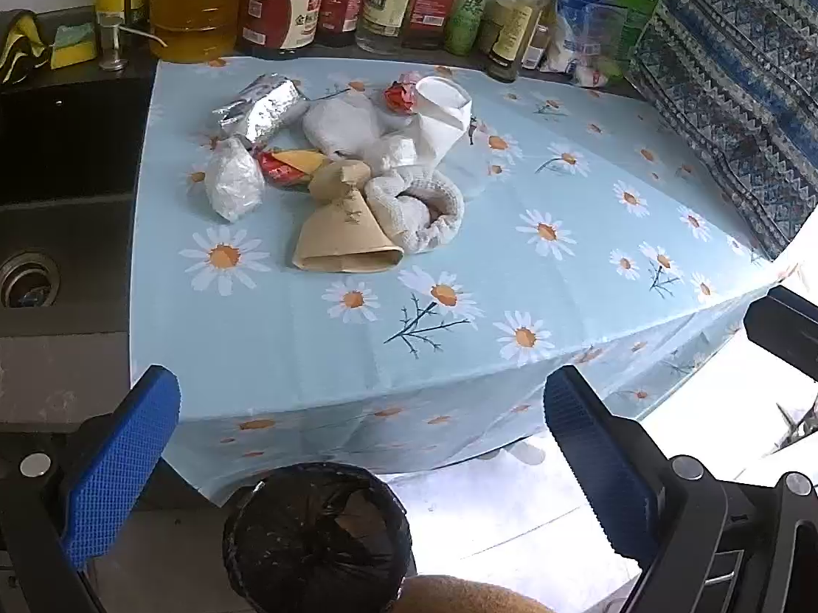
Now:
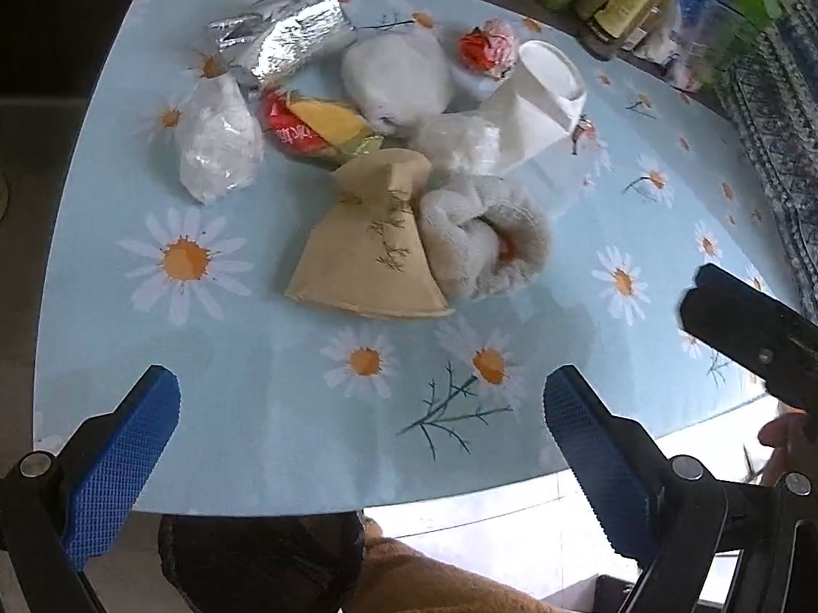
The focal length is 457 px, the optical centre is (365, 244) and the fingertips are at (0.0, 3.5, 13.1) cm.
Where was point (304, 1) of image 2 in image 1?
[270, 86]
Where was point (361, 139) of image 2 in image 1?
[324, 165]
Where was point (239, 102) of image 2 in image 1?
[243, 151]
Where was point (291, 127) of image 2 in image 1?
[278, 167]
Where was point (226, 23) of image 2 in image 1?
[223, 109]
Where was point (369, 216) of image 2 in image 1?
[335, 202]
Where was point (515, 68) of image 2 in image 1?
[417, 99]
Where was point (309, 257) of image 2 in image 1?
[303, 239]
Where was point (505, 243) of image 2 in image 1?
[432, 209]
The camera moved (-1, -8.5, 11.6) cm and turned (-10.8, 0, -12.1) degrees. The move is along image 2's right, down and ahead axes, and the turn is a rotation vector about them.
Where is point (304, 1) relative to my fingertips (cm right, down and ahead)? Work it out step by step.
In image 1: (270, 86)
Lens distortion: too large to triangulate
Depth ≈ 23.9 cm
Right of the camera ≈ -3.6 cm
Down from the camera ≈ -14.3 cm
From the fingertips = (right, down, depth) - fingertips = (-3.6, -14.3, 23.9) - (0.0, 3.5, 13.1) = (-3.6, -17.8, 10.8) cm
Would closing now pinch that exact spot? no
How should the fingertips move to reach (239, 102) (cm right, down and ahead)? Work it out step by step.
In image 1: (243, 151)
Lens distortion: small
Corrected for the turn = (243, 151) rotated by (10.8, 0, 12.1) degrees = (268, 31)
Parallax in y = 31 - 102 = -71 px
Pixels from centre = 31 - 244 = -213 px
Depth = (focal length · move down - pixels from centre · move ahead) / parallax = (457 · (-8.5) - (-213) · 11.6) / (-71) = (-3884.5 - (-2470.8)) / (-71) = -1413.7 / (-71) = 19.9 cm
Right of the camera ≈ -5.8 cm
Down from the camera ≈ -6.6 cm
From the fingertips = (right, down, depth) - fingertips = (-5.8, -6.6, 19.9) - (0.0, 3.5, 13.1) = (-5.8, -10.1, 6.8) cm
Would closing now pinch that exact spot? no
